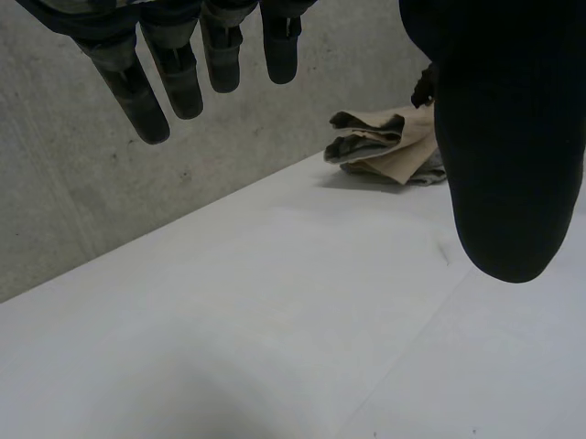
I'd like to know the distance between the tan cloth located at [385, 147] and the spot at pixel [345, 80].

515 millimetres

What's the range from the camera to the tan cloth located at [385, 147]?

576 millimetres

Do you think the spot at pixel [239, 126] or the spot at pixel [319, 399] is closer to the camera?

The spot at pixel [319, 399]

